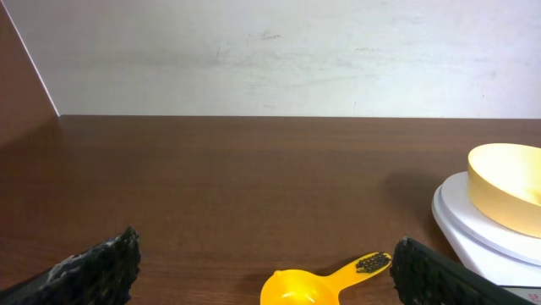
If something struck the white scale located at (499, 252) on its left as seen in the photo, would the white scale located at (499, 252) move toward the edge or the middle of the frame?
the edge
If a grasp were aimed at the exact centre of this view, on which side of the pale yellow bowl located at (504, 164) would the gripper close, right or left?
left
